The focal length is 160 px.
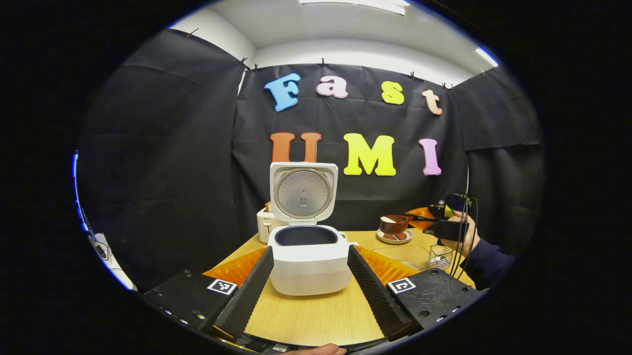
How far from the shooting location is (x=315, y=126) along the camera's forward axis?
35.69 inches

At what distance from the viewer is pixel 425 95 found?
0.786 meters

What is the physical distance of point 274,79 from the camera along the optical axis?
0.883m

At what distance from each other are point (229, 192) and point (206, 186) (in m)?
0.167

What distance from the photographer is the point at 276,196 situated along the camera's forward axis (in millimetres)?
508

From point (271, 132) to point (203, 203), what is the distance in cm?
61.7

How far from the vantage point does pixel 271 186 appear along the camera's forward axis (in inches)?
19.36

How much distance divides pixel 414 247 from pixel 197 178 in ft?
3.612

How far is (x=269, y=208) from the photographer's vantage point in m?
0.676

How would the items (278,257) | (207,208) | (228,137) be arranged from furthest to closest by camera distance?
(228,137)
(207,208)
(278,257)

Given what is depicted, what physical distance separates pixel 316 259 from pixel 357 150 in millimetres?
766

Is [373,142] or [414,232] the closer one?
[414,232]

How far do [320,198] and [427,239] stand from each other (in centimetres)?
60.3

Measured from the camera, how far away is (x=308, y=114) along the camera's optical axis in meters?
0.905

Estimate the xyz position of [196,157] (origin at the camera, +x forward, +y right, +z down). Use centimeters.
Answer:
(62.7, -59.9, -12.8)

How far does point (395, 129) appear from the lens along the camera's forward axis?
2.832 ft

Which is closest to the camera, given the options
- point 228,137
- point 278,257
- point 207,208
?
point 278,257

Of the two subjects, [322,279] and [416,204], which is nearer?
[322,279]

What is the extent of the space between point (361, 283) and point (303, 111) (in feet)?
3.288

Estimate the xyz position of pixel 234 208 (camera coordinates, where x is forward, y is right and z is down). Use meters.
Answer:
(0.874, -0.498, 0.201)

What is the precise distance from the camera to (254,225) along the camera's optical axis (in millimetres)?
912

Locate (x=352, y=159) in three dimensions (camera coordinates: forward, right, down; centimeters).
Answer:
(89.6, 21.7, -13.8)

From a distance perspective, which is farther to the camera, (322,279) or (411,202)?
(411,202)
